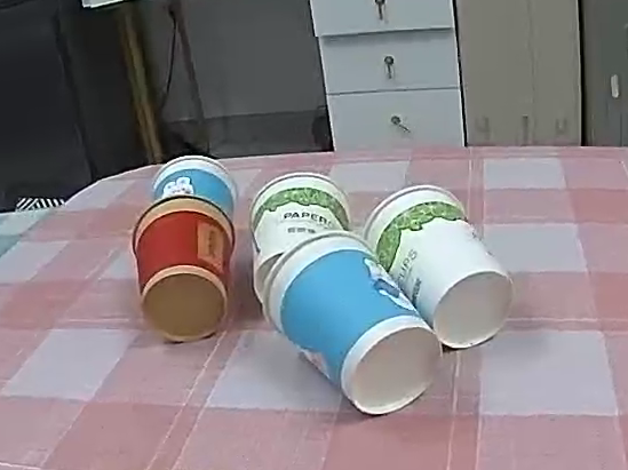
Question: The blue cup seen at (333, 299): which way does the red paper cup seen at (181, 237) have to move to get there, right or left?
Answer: right

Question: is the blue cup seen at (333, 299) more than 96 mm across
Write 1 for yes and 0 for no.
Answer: 0

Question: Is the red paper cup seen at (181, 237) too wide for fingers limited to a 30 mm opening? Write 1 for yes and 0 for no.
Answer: 1

